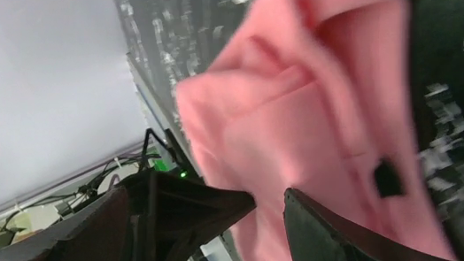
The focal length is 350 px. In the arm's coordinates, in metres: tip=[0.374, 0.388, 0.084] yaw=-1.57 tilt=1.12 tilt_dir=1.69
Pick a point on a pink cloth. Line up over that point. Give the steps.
Pink cloth: pixel (299, 106)
Where the gripper would land: (280, 157)
Offset right in the picture ~ -0.004 m
Offset up in the picture ~ 0.029 m
Picture right, in the arm's axes = (cos(yaw), sin(yaw)) = (cos(-1.57), sin(-1.57)) = (0.001, -1.000)
Picture up, in the arm's axes = (-sin(yaw), cos(yaw)) = (1.000, 0.001)
Move = offset right * picture right + offset up * picture up = -0.004 * (0.001, -1.000) + 0.029 * (1.000, 0.001) = (0.029, 0.004) m
New position = tip + move = (0.374, 0.388) + (0.029, 0.004) = (0.403, 0.392) m
Length of the move = sqrt(0.029**2 + 0.004**2) = 0.029 m
Lined up already (within 0.02 m)? 0.029 >= 0.02, so no
